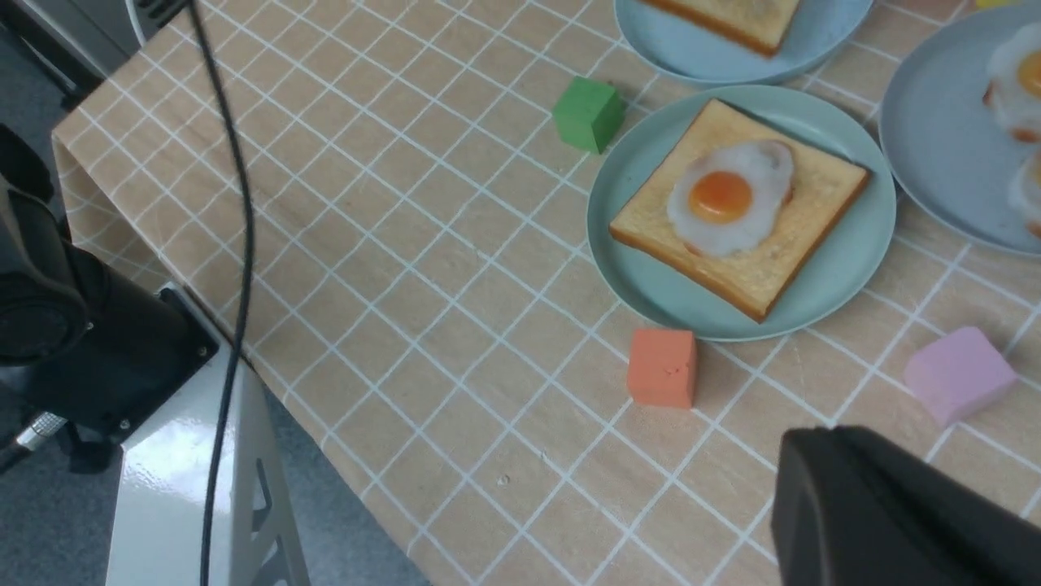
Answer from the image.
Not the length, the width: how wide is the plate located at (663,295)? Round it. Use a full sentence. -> The estimated width of the plate located at (663,295) is 19 centimetres.
